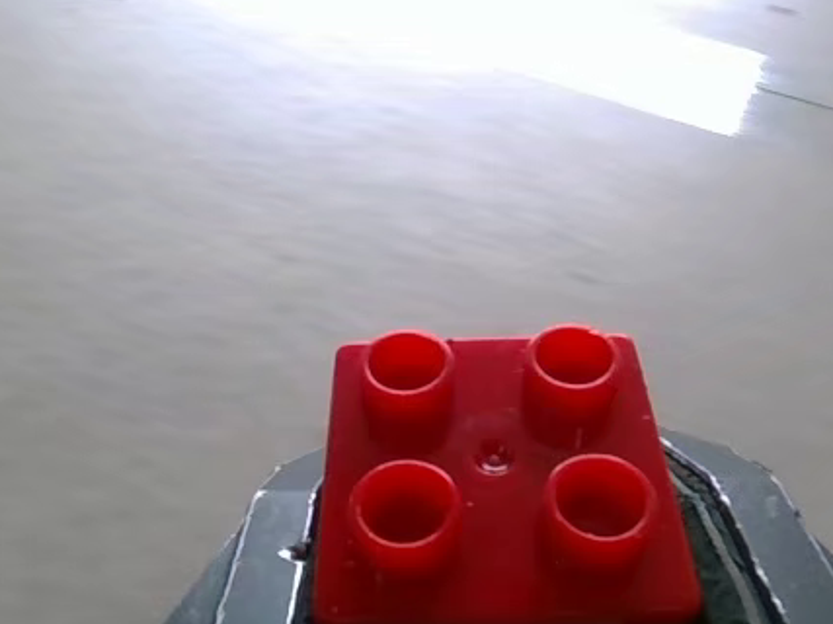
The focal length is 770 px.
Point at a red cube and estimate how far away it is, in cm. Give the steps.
Position in the image: (506, 591)
Endpoints: (314, 548), (683, 536)
Apparent size = sqrt((683 - 314)**2 + (548 - 536)**2) = 369 px
Actual size ~ 3.2 cm
Distance from the camera = focal length * actual size / apparent size = 770 * 3.2 / 369 = 6.7 cm
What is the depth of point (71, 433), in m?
0.128
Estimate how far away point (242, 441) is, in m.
0.127
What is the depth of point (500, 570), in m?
0.064
